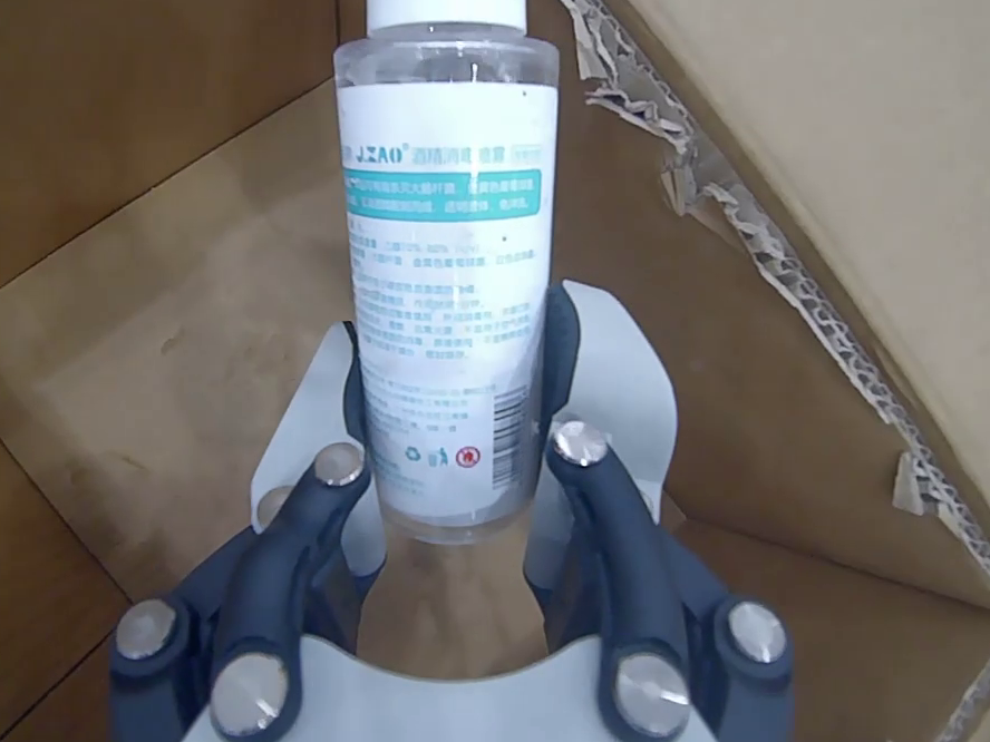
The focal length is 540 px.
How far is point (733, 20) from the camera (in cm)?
11.9
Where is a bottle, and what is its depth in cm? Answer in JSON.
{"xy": [449, 93], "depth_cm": 8.0}
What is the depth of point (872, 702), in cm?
14.6
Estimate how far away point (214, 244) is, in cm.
23.9
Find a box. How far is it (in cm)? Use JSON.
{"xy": [905, 252], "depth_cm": 12.3}
